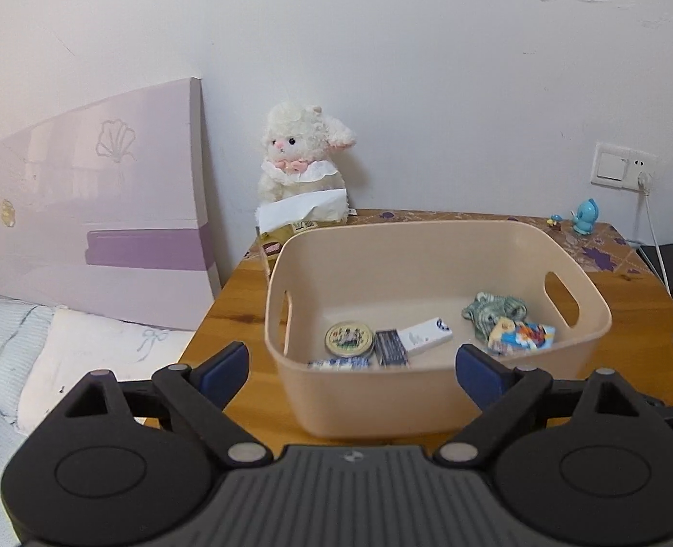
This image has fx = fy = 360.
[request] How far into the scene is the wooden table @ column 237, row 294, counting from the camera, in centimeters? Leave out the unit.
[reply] 50.3
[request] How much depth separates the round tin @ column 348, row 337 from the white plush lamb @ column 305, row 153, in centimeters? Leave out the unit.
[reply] 16.1
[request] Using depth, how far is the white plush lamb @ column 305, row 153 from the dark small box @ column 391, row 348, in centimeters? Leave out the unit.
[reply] 34.0
